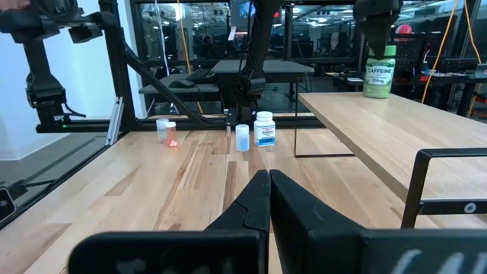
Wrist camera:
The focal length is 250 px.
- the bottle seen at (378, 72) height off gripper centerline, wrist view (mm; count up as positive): 10
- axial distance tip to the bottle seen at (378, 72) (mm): 364
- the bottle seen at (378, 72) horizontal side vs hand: right
